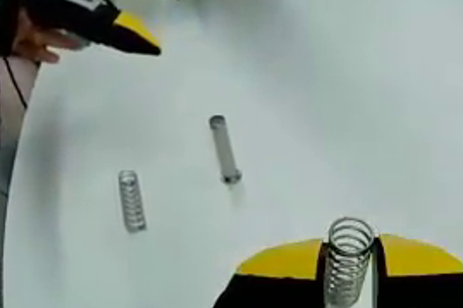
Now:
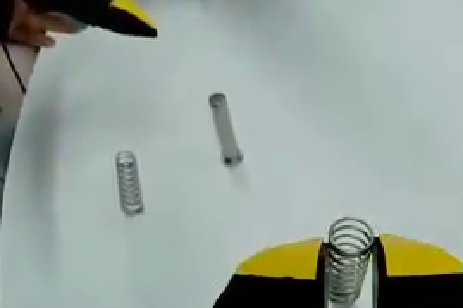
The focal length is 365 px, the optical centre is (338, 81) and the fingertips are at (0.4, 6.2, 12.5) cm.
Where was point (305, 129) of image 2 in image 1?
[301, 149]
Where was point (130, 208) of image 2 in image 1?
[133, 224]
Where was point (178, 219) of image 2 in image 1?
[179, 235]
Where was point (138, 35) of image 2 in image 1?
[141, 53]
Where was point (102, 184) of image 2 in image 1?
[105, 202]
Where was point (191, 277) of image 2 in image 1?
[192, 291]
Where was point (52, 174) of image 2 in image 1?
[56, 190]
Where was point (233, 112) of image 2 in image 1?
[231, 133]
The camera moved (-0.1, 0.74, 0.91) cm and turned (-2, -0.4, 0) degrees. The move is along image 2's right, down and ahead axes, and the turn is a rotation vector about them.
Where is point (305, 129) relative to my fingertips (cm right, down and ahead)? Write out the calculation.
In image 1: (301, 149)
Lens distortion: small
Corrected for the turn = (301, 149) rotated by (2, 0.4, 0) degrees = (304, 136)
Shift in y = 136 - 129 = 7 px, too small to triangulate
Depth by eye ≈ 28.7 cm
Right of the camera = (x - centre x) × depth / focal length = (305 - 338) × 28.7 / 365 = -2.6 cm
Down from the camera = (y - centre y) × depth / focal length = (129 - 81) × 28.7 / 365 = 3.8 cm
From the fingertips = (right, down, depth) - fingertips = (-2.6, 3.8, 28.7) - (0.4, 6.2, 12.5) = (-3.0, -2.4, 16.2) cm
Between the fingers? no
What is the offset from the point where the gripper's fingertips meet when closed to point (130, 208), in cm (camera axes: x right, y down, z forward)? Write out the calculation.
In image 1: (133, 224)
Lens distortion: too large to triangulate
Depth by eye ≈ 20.9 cm
Right of the camera ≈ -14.2 cm
Down from the camera ≈ 8.7 cm
From the fingertips = (right, down, depth) - fingertips = (-14.2, 8.7, 20.9) - (0.4, 6.2, 12.5) = (-14.6, 2.5, 8.4) cm
Between the fingers? no
